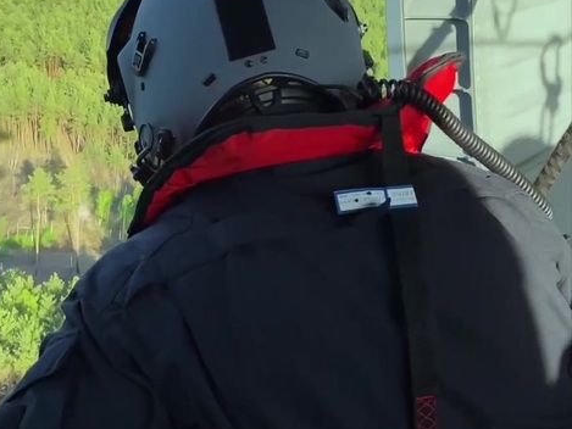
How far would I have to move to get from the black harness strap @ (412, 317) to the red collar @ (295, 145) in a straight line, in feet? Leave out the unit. 0.6
